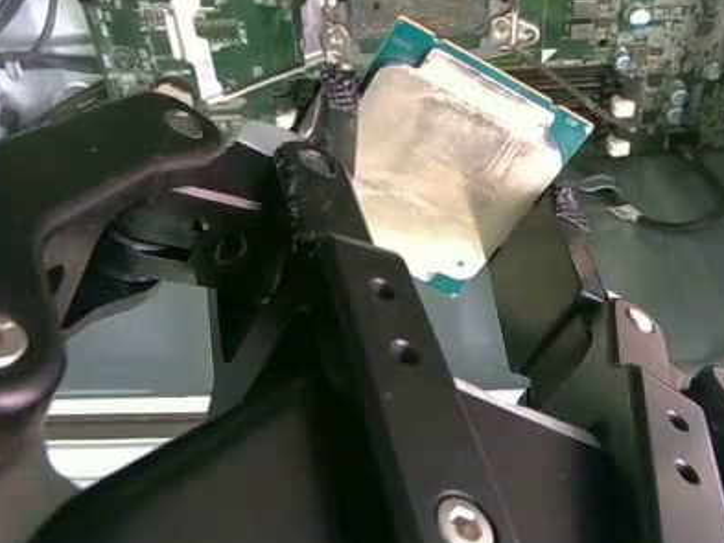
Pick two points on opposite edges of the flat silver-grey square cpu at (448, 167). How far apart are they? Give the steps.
Physical span ≈ 4.1 cm
Endpoints: (355, 114), (526, 212)
Span in pixels = sqrt((526 - 355)^2 + (212 - 114)^2) = 197 px
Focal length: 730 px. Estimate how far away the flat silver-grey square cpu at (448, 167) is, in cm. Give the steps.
Depth = focal length * physical span / span in pixels = 730 * 4.1 / 197 = 15.2 cm
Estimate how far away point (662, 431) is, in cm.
8.9
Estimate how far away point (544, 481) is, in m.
0.081
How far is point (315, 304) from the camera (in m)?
0.086
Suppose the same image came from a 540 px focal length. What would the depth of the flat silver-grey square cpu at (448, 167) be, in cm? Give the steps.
Depth = focal length * physical span / span in pixels = 540 * 4.1 / 197 = 11.2 cm
